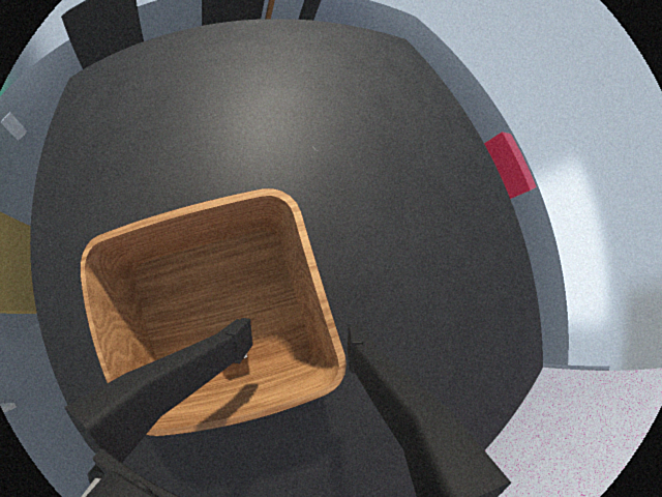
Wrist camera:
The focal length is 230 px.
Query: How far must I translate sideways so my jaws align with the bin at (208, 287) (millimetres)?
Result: left 99 mm
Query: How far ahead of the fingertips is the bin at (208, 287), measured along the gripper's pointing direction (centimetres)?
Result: 6.1 cm
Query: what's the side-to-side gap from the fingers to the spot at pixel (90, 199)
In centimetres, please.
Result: left 27.2 cm
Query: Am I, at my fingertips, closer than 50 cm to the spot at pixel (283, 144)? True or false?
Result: true
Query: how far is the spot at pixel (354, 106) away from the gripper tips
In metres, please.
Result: 0.330 m
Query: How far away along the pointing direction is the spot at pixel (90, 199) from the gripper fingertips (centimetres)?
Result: 3.0 cm
